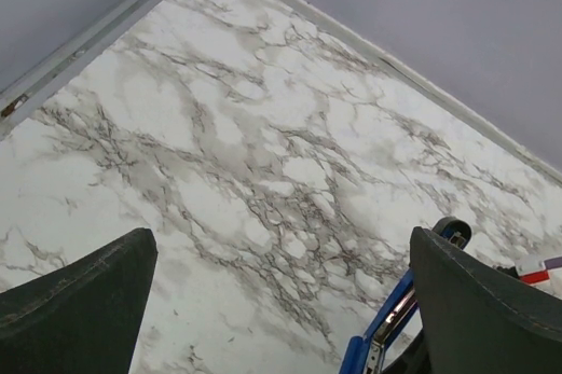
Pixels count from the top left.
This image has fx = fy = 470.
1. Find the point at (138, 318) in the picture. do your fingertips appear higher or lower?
higher
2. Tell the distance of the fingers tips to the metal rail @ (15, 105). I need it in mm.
422 mm
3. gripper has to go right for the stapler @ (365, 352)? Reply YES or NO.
YES
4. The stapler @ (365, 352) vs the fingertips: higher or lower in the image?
lower
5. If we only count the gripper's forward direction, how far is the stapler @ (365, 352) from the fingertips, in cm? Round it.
8 cm
